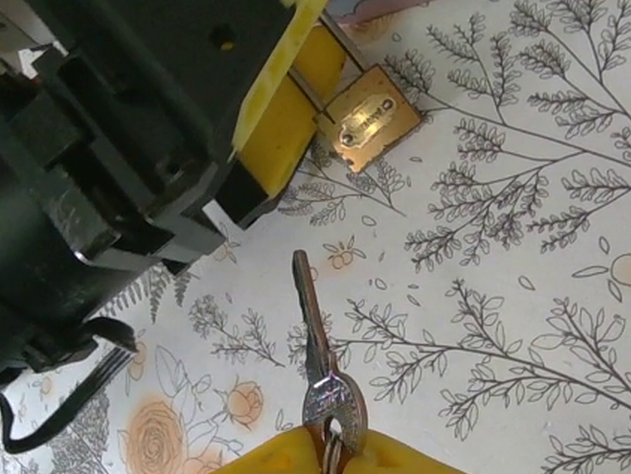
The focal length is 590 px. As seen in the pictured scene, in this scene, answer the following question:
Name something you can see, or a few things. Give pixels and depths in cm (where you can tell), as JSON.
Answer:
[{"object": "padlock", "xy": [365, 121], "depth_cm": 20.6}, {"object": "silver key", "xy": [314, 347]}]

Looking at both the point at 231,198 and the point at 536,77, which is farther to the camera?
the point at 231,198

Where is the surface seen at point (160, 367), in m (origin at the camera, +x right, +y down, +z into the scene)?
(-0.070, 0.059, 0.264)

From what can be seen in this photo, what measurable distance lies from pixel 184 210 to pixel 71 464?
21.2 cm

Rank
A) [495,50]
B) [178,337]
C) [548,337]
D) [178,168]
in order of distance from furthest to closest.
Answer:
1. [178,337]
2. [495,50]
3. [548,337]
4. [178,168]

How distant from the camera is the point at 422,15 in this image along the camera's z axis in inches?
8.44

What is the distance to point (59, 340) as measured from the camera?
166 mm

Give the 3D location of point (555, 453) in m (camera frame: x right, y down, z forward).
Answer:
(0.066, 0.059, 0.158)

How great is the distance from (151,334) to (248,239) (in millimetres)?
70

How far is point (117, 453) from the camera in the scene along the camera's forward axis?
0.886 feet

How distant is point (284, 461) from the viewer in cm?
8.1

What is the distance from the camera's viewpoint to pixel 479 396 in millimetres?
174

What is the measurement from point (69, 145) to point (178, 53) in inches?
1.26

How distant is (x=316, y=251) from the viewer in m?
0.222

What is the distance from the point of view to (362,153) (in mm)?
209

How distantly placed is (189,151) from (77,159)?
26mm

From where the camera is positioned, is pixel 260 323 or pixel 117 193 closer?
pixel 117 193

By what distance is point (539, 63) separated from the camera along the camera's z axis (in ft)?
0.601
